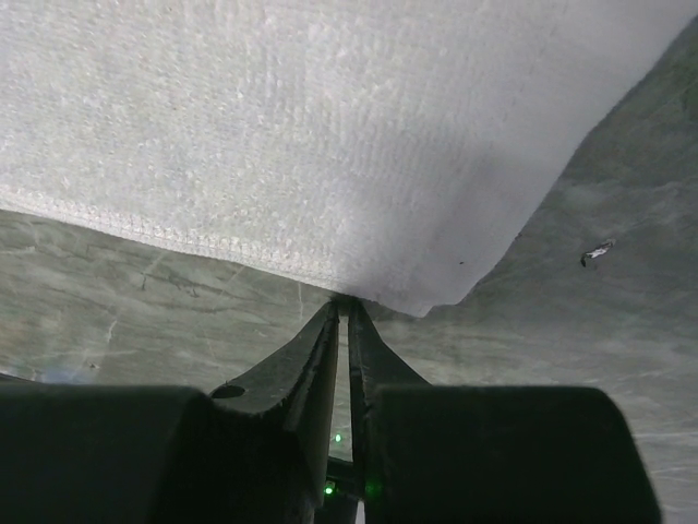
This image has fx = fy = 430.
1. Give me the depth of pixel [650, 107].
Around 0.08 metres
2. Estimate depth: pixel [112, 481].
Around 0.03 metres
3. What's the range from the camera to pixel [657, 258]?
Around 0.11 metres
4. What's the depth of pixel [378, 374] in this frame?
Around 0.09 metres
